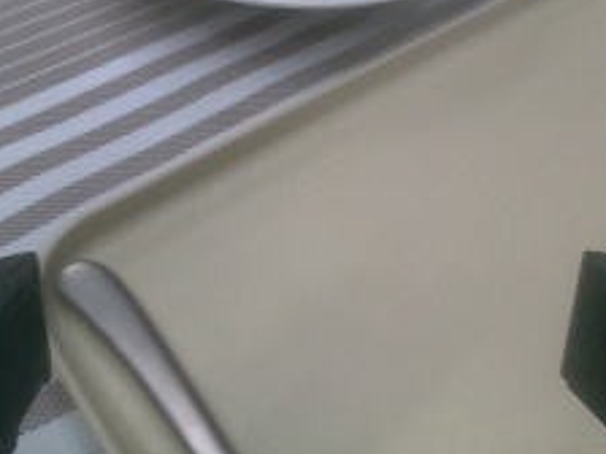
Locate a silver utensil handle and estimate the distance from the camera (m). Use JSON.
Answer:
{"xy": [163, 393], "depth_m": 0.170}

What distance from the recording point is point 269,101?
0.251 metres

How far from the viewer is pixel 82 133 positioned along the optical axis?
9.09 inches

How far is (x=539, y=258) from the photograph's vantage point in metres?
0.213

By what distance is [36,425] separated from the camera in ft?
0.526

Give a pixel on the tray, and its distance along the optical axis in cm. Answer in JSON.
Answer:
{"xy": [485, 147], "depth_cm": 24.1}

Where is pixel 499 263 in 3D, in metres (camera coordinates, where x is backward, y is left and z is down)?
(-0.210, -0.067, 0.013)

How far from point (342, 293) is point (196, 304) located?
4.8 centimetres

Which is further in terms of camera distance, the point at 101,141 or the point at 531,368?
the point at 101,141

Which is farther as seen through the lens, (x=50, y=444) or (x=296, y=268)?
(x=296, y=268)

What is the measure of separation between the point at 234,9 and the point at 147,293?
162mm

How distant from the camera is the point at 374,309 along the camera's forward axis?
0.637 ft

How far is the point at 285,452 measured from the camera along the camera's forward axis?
0.541 feet

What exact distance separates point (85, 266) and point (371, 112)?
13.0 centimetres

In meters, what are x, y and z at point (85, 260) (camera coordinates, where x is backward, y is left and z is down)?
(-0.190, 0.073, 0.011)

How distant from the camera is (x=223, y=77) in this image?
25.7cm

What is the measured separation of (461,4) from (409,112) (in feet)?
0.298

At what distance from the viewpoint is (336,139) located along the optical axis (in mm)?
236

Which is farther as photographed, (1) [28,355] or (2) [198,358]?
(2) [198,358]
